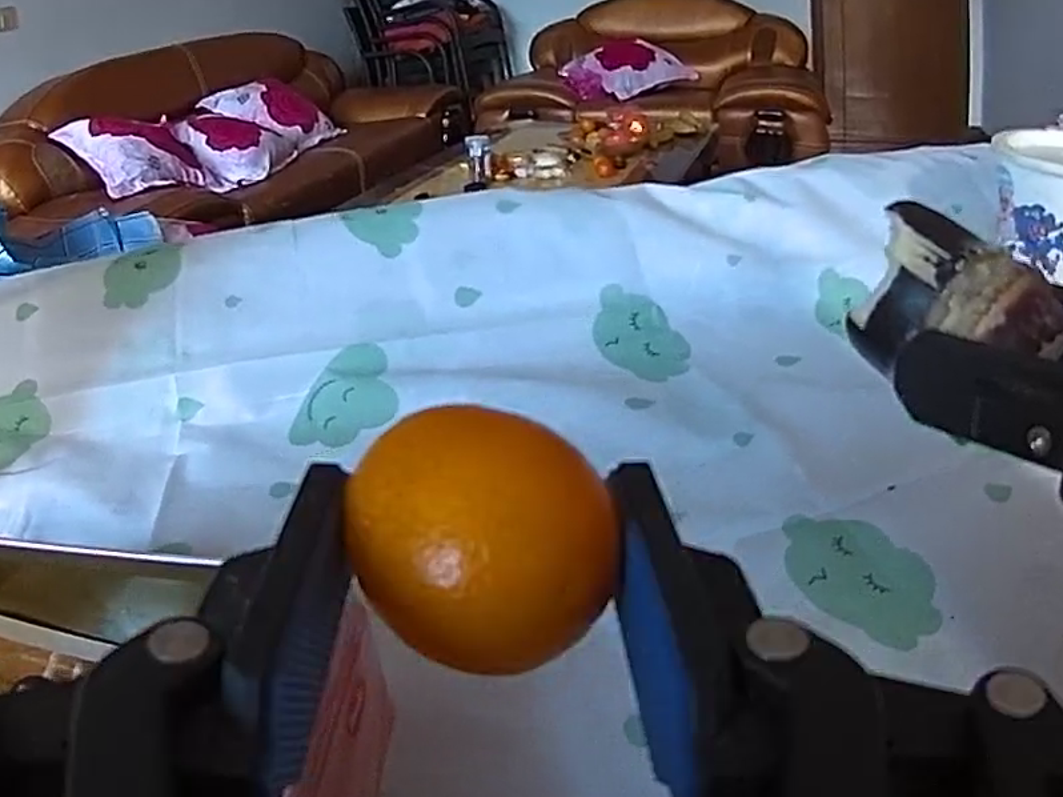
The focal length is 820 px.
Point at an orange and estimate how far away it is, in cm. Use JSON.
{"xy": [482, 532], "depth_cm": 9.6}
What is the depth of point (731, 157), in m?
3.048
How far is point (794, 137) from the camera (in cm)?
305.5
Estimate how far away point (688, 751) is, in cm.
6.8
